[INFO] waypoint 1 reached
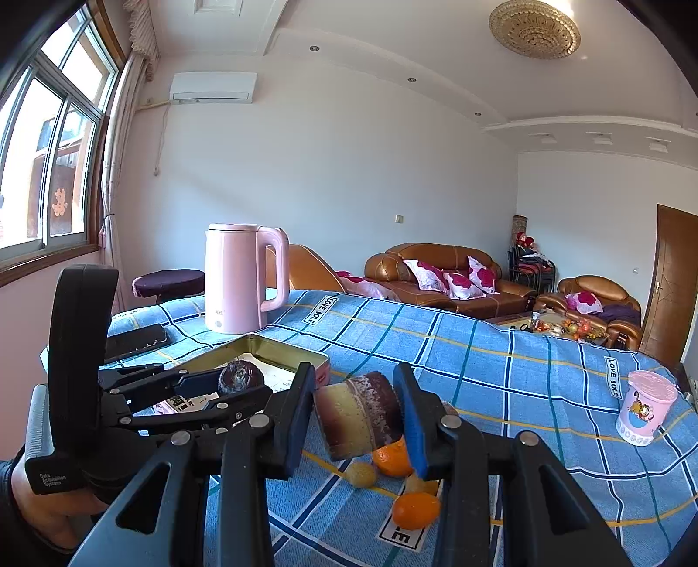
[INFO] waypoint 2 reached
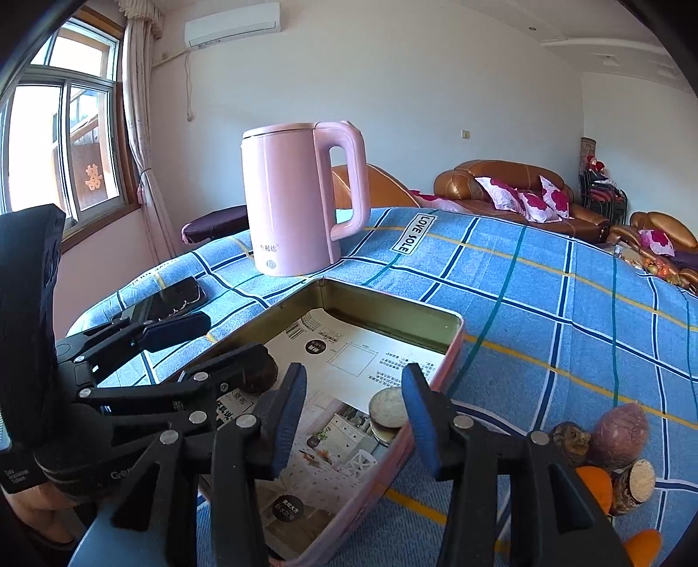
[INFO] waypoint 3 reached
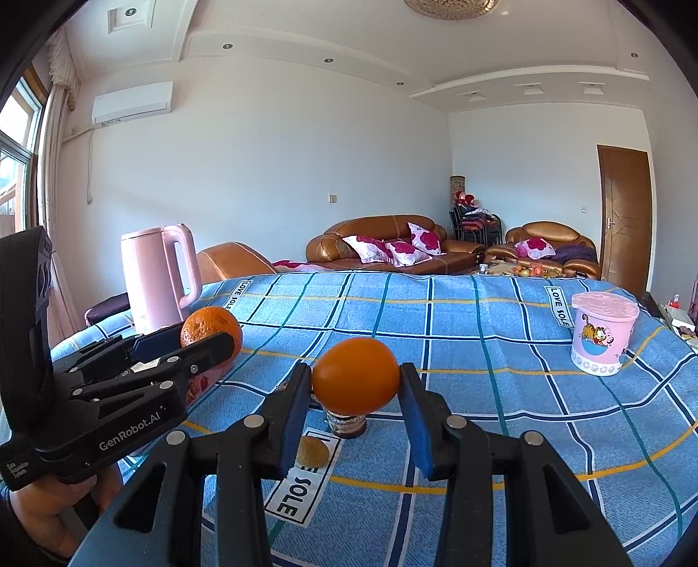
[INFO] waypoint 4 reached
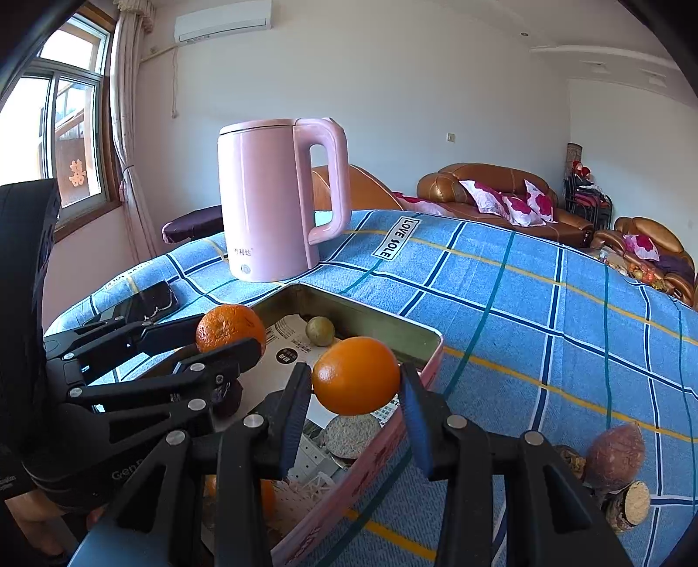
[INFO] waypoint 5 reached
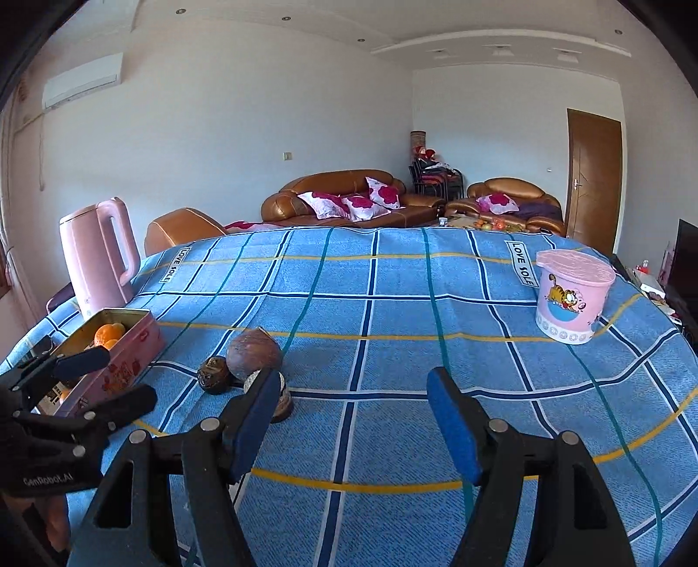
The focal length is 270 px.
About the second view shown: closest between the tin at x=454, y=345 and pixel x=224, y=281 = The tin at x=454, y=345.
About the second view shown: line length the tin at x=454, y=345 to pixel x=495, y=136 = 10.1 ft.
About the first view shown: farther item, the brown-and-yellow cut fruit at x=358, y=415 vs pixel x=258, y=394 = Pixel x=258, y=394.
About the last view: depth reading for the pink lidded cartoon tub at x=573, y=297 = 0.7 ft.
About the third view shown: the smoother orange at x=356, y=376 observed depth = 0.3 ft.
